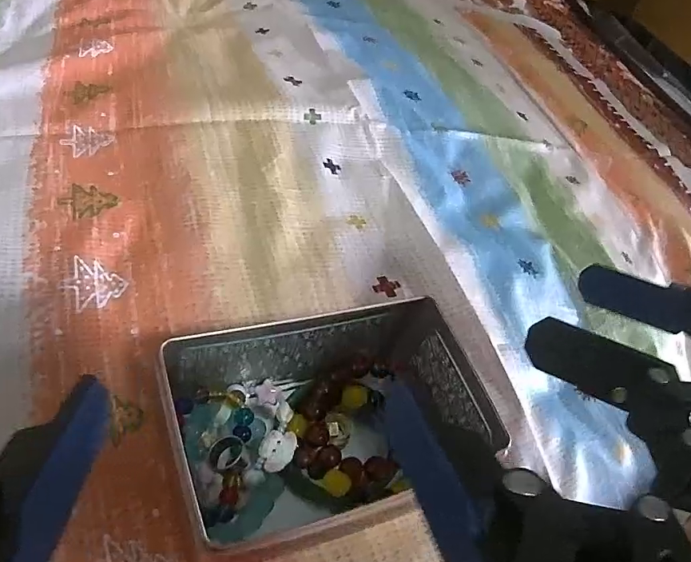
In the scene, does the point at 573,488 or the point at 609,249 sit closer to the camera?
the point at 573,488

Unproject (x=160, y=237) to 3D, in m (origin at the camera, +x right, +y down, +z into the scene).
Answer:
(-0.118, -0.028, 0.298)

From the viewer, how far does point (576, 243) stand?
0.464m

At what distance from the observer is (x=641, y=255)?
0.510 m

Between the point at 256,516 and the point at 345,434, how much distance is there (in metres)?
0.068

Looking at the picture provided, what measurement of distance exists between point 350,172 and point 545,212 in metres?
0.219

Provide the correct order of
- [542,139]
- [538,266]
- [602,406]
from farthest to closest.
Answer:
[542,139]
[538,266]
[602,406]

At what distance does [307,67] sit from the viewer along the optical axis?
467 mm

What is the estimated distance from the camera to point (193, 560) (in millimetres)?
195

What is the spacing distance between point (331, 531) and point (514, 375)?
192 millimetres

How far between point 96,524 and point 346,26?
0.599m

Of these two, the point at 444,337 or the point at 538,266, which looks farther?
the point at 538,266

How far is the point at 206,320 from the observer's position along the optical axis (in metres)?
0.275

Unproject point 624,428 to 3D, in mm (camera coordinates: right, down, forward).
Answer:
(230, 117, 338)

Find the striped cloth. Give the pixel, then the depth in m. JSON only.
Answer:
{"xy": [0, 212], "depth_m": 0.260}

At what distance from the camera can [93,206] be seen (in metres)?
0.292

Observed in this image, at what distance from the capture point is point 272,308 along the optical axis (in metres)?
0.297

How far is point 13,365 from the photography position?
211 millimetres
